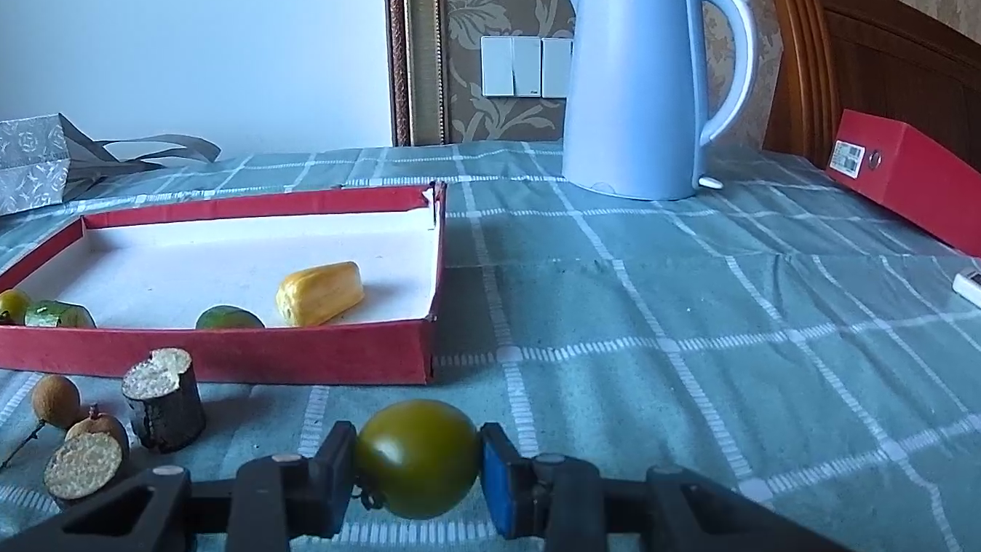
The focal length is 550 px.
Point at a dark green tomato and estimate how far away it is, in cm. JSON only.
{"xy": [419, 469], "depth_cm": 12.0}
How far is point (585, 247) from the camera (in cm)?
38.1
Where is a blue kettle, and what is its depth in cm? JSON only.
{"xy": [637, 83], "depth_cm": 44.6}
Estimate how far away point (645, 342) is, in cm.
26.7
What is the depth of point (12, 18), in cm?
69.2
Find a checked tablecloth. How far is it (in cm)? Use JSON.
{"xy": [692, 363], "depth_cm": 25.0}
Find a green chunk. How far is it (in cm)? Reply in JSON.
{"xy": [60, 314], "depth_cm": 25.6}
